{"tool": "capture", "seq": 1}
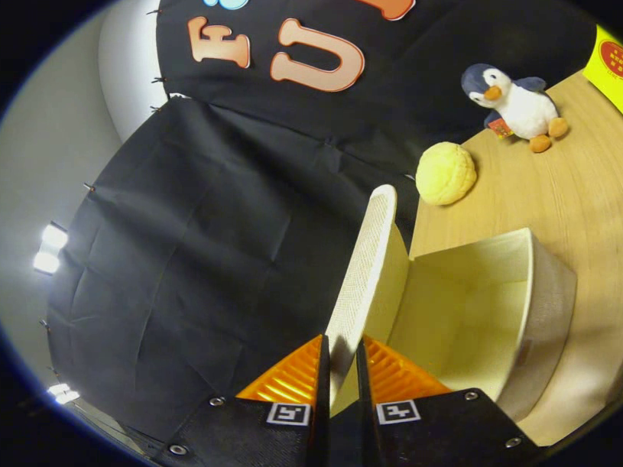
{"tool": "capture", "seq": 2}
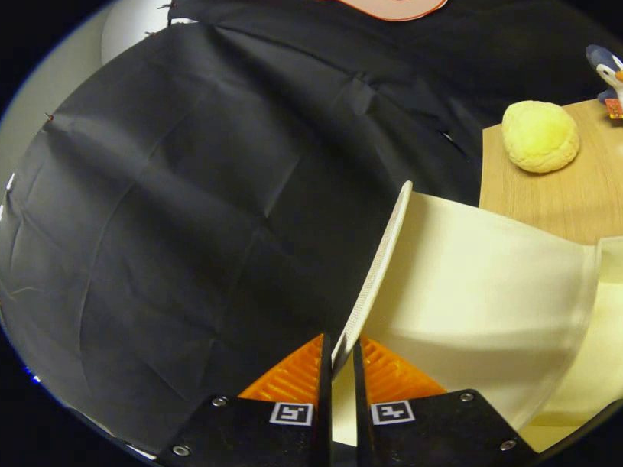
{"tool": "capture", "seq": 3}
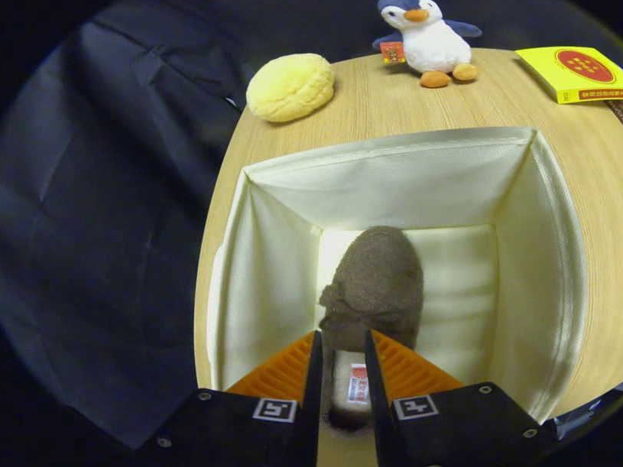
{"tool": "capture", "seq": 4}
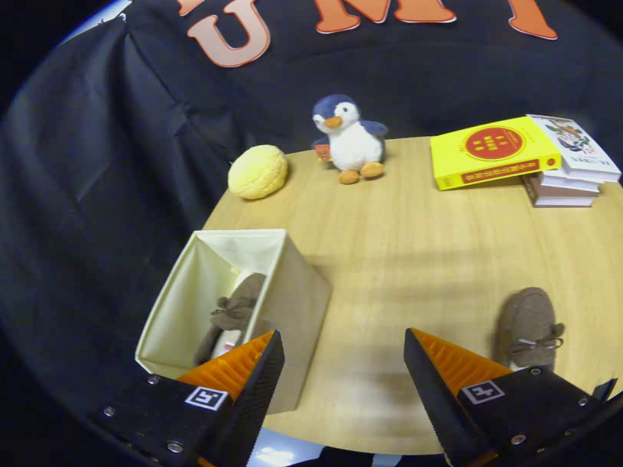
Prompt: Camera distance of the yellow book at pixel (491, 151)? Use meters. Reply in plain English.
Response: Relative to the camera, the yellow book at pixel (491, 151) sits at a depth of 0.365 meters.

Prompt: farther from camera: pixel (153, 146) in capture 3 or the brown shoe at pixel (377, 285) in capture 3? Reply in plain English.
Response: Ranking pixel (153, 146) in capture 3 and the brown shoe at pixel (377, 285) in capture 3 by depth, the farther comes out as pixel (153, 146) in capture 3.

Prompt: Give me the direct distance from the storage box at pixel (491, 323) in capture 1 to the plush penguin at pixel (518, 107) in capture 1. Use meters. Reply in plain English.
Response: distance from the storage box at pixel (491, 323) in capture 1 to the plush penguin at pixel (518, 107) in capture 1 is roughly 0.434 meters

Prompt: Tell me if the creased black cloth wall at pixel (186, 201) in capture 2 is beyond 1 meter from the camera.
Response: nope

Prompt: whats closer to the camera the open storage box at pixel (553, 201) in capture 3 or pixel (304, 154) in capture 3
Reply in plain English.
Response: When the open storage box at pixel (553, 201) in capture 3 and pixel (304, 154) in capture 3 are compared by distance to the camera, the closer is the open storage box at pixel (553, 201) in capture 3.

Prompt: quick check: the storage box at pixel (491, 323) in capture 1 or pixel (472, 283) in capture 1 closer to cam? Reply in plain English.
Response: Between pixel (472, 283) in capture 1 and the storage box at pixel (491, 323) in capture 1, the nearer to the camera turns out to be the storage box at pixel (491, 323) in capture 1.

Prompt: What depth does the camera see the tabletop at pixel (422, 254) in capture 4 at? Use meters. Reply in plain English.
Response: Seen from the camera, the tabletop at pixel (422, 254) in capture 4 lies at a depth of 0.385 meters.

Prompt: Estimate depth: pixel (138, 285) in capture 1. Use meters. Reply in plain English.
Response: Seen from the camera, pixel (138, 285) in capture 1 lies at a depth of 0.728 meters.

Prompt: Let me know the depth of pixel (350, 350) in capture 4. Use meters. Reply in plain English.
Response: Measured from the camera, pixel (350, 350) in capture 4 is 0.327 meters away.

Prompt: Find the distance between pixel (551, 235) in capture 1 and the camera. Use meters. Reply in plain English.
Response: From the lens, pixel (551, 235) in capture 1 is about 0.253 meters away.

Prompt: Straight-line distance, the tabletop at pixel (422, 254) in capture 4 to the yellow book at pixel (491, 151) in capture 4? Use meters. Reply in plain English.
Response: The Euclidean distance from the tabletop at pixel (422, 254) in capture 4 to the yellow book at pixel (491, 151) in capture 4 measures 0.275 meters.

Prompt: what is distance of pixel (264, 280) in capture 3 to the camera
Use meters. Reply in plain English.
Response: Pixel (264, 280) in capture 3 lies at roughly 0.200 meters from the camera.

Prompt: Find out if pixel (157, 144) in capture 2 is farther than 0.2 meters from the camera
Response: yep

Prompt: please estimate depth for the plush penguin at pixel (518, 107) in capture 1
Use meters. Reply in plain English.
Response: The depth of the plush penguin at pixel (518, 107) in capture 1 is 0.274 meters.

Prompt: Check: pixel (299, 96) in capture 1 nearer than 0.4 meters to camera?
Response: nope

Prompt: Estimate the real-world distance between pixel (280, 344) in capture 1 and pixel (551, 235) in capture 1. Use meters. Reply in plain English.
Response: From pixel (280, 344) in capture 1 to pixel (551, 235) in capture 1 it is 0.836 meters.

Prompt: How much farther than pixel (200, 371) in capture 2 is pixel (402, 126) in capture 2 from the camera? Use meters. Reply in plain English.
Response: The front-to-back separation from pixel (200, 371) in capture 2 back to pixel (402, 126) in capture 2 is 0.218 meters.

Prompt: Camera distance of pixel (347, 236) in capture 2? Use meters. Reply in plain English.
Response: From the lens, pixel (347, 236) in capture 2 is about 0.678 meters away.

